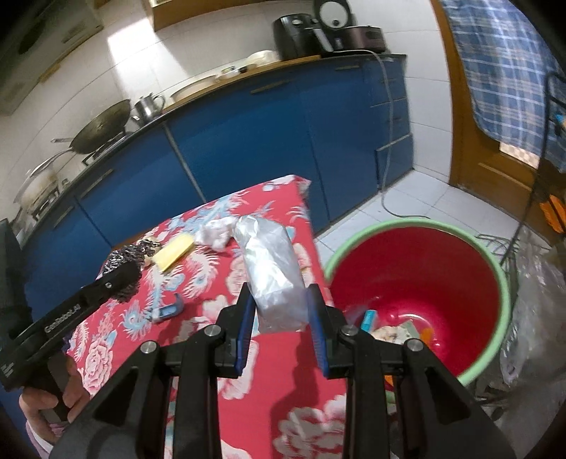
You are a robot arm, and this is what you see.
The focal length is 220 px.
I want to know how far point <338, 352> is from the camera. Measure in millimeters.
The camera is 70 mm from point <338, 352>.
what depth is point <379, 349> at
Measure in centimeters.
6.4 cm.
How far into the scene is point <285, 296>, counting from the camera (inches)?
Approximately 4.2 in.
